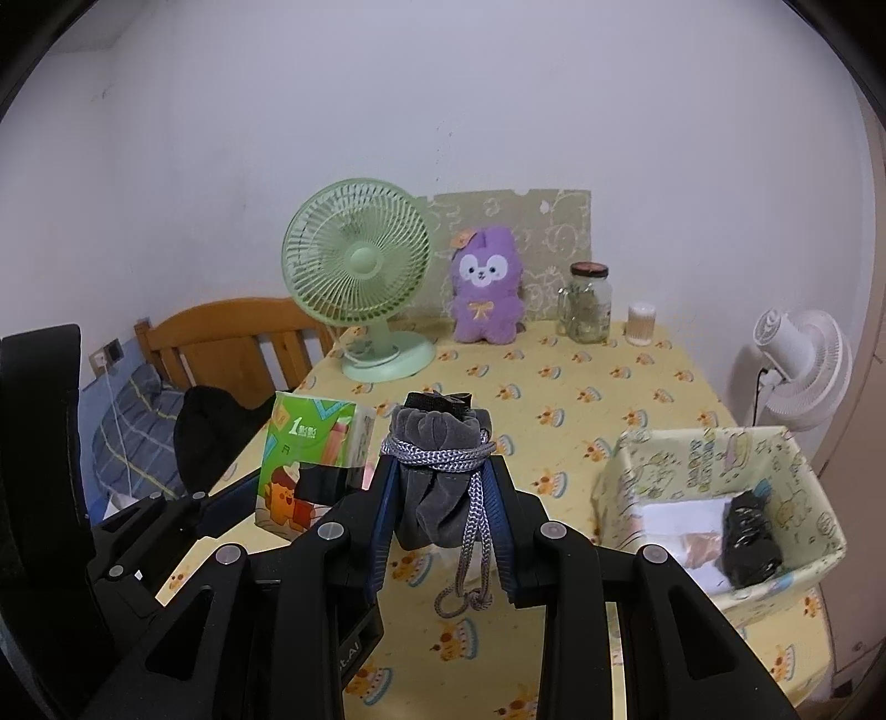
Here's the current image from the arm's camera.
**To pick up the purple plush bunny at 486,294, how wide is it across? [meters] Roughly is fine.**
It's about 0.13 meters across.

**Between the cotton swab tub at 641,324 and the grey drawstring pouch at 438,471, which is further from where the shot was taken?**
The cotton swab tub lies farther out.

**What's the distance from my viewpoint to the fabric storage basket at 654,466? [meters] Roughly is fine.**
The camera is 0.24 meters from the fabric storage basket at 654,466.

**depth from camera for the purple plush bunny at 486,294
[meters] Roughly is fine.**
Maybe 0.59 meters.

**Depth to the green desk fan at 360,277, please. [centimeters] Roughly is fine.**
Close to 43 centimeters.

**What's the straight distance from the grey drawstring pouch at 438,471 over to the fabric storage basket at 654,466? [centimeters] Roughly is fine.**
Close to 23 centimeters.

